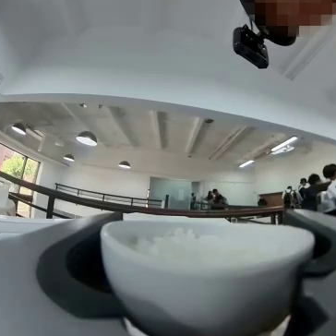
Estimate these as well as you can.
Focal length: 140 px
camera depth of the point at [98, 98] (metres) ... 1.62
closest between the point at [212, 171] and the point at [171, 85] ... point at [171, 85]
the point at [196, 38] depth estimate (metres) ... 1.82
farther from lens, the point at [222, 126] or the point at [186, 20] ... point at [222, 126]
Euclidean distance the point at [196, 38] to the point at [186, 20] (metres) ... 0.38
